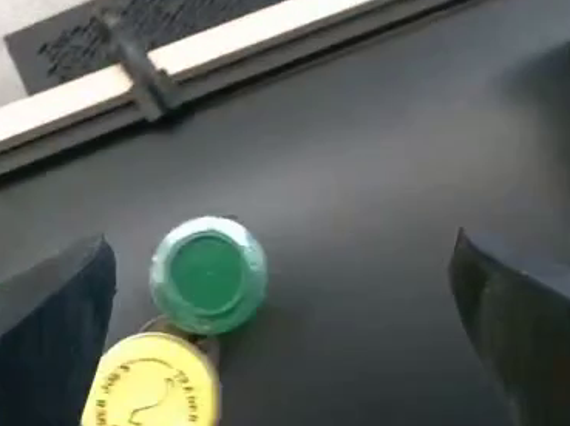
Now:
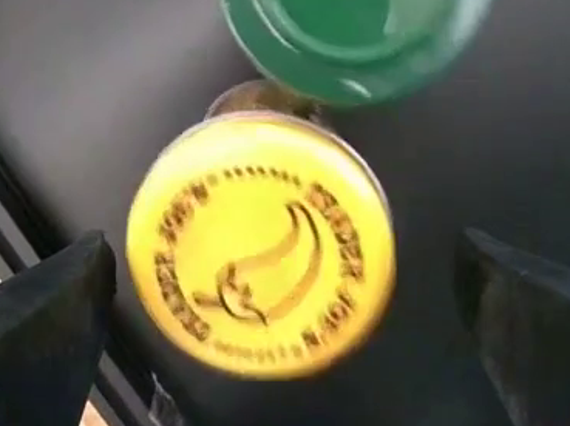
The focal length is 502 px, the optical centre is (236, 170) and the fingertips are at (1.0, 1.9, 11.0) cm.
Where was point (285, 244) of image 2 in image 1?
[161, 401]
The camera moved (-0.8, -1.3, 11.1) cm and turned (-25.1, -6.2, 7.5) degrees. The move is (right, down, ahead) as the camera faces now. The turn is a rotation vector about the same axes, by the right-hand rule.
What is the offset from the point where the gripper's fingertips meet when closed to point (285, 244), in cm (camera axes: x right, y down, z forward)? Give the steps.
Match in image 1: (161, 401)
Lens distortion: small
Corrected for the turn = (161, 401) rotated by (25.1, 6.2, -7.5) degrees = (235, 170)
Disparity in y = 170 - 244 = -74 px
Pixels from centre = 170 - 170 = 0 px
Depth = (focal length * move down - pixels from centre * move ahead) / disparity = (502 * (-1.3) - 0 * 11.1) / (-74) = (-652.6 - 0) / (-74) = -652.6 / (-74) = 8.8 cm
Right of the camera = (x - centre x) * depth / focal length = (285 - 236) * 8.8 / 502 = 0.9 cm
Down from the camera = (y - centre y) * depth / focal length = (244 - 170) * 8.8 / 502 = 1.3 cm
From the fingertips = (right, down, depth) - fingertips = (0.9, 1.3, 8.8) - (1.0, 1.9, 11.0) = (-0.1, -0.6, -2.2) cm
Would closing now pinch that exact spot? maybe
